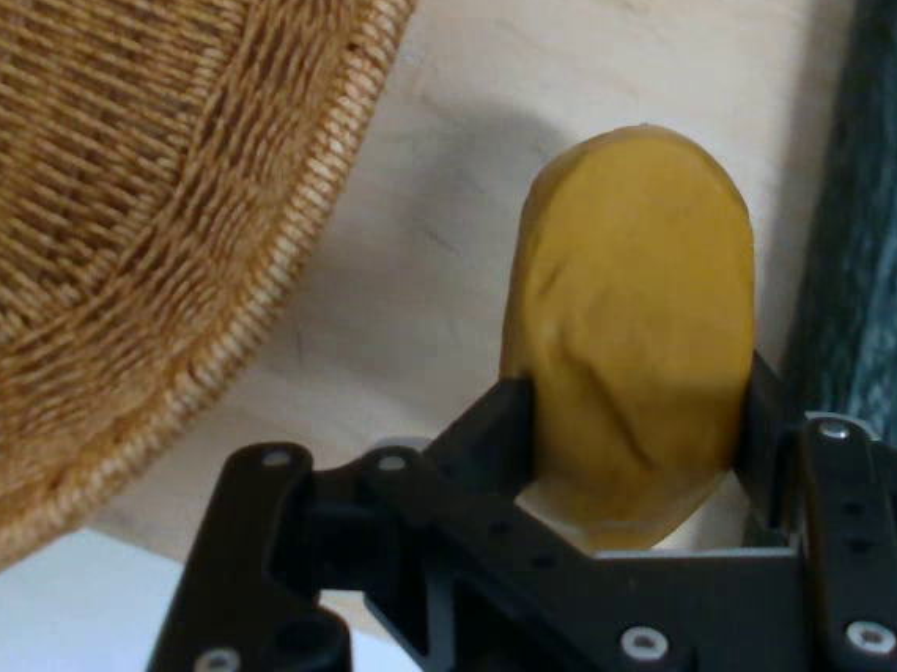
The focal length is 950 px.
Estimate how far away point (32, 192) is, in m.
0.25
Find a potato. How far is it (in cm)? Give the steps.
Location: (636, 342)
Opposite edges: (502, 339), (753, 339)
Size in pixels = 753 - 502 = 251 px
Actual size ≈ 4.7 cm
Depth = focal length × actual size / size in pixels = 950 × 4.7 / 251 = 17.8 cm
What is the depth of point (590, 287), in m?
0.17
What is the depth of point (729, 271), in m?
0.18
